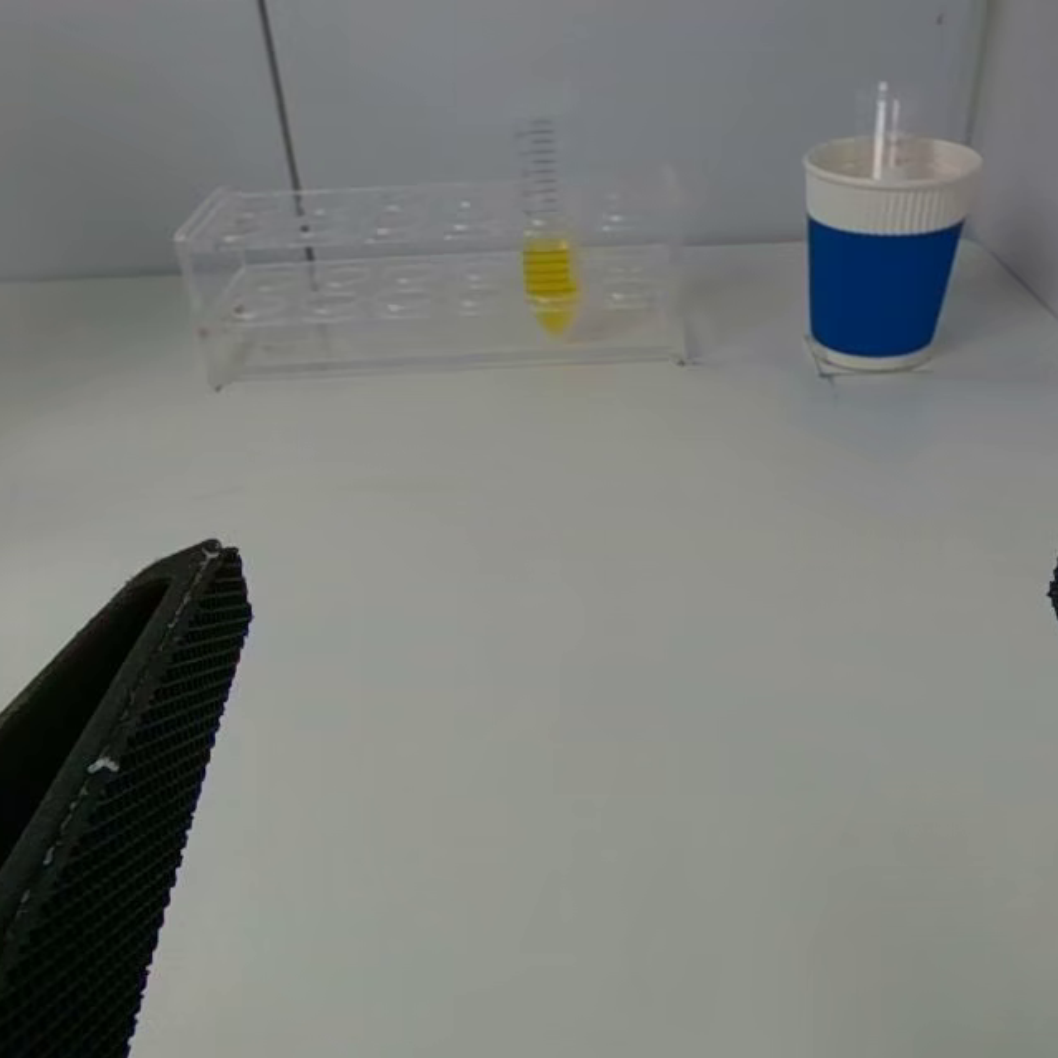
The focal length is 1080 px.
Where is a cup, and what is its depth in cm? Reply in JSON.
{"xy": [886, 209], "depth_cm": 45.7}
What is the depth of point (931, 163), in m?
0.492
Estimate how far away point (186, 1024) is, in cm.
24.9
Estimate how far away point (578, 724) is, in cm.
32.6
